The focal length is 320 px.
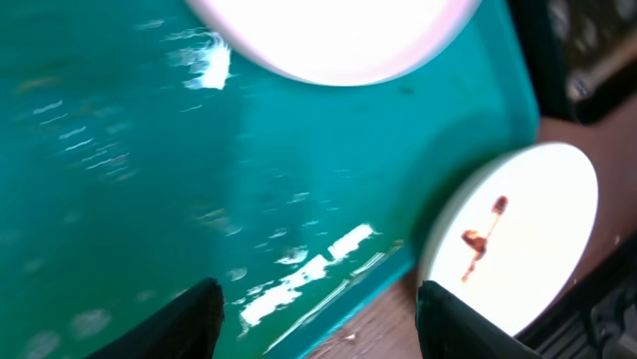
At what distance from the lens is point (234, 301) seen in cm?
21.4

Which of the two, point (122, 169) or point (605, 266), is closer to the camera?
point (122, 169)

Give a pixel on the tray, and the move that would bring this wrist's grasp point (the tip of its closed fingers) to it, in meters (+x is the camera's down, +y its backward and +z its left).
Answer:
(130, 179), offset (-0.034, -0.082, 0.104)

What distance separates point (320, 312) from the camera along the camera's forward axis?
0.778 ft

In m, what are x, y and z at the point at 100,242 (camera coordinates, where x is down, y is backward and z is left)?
(0.035, -0.179, 0.123)

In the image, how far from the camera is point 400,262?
250 mm

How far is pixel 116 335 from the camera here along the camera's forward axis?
0.19m

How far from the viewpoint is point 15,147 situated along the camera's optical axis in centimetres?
15.7

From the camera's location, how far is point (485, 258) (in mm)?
272

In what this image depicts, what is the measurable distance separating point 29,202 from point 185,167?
77 millimetres

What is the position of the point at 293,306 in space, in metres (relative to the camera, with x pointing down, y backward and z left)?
(0.090, -0.230, 0.019)

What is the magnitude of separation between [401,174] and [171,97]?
159mm

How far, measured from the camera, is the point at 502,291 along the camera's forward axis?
288mm

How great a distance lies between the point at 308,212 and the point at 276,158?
4.3 cm

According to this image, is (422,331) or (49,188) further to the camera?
(49,188)

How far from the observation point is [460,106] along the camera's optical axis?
9.54 inches

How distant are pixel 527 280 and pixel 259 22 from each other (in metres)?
0.31

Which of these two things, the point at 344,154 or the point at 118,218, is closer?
the point at 118,218
